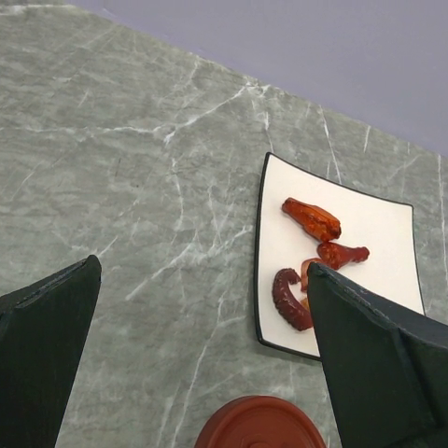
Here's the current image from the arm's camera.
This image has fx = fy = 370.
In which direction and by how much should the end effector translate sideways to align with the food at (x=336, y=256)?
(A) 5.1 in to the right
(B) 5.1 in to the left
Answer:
(A)
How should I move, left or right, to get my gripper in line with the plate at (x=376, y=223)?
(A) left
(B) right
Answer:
(B)
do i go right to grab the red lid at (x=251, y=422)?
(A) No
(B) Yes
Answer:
(B)
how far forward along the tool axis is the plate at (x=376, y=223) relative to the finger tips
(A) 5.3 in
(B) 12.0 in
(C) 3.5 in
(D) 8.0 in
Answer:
(D)
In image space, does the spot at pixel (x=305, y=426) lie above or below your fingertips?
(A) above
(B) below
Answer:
(B)
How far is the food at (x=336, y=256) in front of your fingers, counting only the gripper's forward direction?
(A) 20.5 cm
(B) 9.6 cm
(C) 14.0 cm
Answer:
(C)
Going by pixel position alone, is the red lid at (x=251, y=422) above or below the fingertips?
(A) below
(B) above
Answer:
(A)
